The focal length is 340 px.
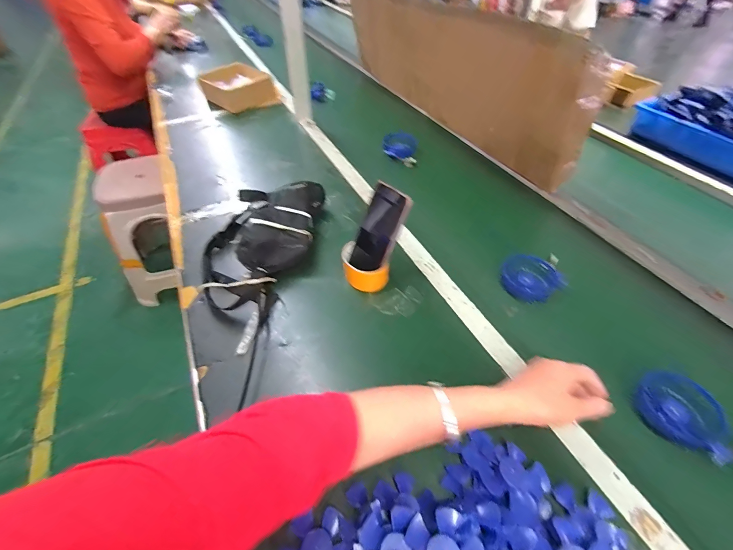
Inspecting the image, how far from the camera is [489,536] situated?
1.109ft

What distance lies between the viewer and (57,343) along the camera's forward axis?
1242 mm

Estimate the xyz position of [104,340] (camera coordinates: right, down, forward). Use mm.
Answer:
(-991, 248, 1293)

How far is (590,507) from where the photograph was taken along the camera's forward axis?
0.361 m

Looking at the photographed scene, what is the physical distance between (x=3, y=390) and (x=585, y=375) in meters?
1.659

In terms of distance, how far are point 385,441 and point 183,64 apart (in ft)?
5.828

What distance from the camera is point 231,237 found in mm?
666

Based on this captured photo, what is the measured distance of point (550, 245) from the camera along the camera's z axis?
2.788 ft

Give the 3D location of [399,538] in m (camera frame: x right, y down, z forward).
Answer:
(0.032, 0.254, 0.329)

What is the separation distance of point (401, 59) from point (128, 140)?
49.35 inches

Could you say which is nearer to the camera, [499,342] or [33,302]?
[499,342]

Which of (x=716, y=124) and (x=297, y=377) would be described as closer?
(x=297, y=377)

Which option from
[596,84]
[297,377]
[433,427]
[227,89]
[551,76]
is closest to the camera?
[433,427]

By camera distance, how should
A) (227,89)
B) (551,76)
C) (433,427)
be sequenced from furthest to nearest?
(227,89) → (551,76) → (433,427)

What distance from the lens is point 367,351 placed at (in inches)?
25.14

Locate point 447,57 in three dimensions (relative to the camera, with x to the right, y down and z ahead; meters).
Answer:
(0.220, -0.585, 0.923)

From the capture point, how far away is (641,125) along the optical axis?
91.5cm

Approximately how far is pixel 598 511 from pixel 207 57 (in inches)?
79.09

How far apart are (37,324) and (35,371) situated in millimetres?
185

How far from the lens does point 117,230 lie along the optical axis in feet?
3.975

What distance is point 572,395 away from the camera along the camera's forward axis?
1.246ft

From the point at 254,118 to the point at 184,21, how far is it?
45.52 inches

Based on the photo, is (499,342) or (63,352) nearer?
(499,342)
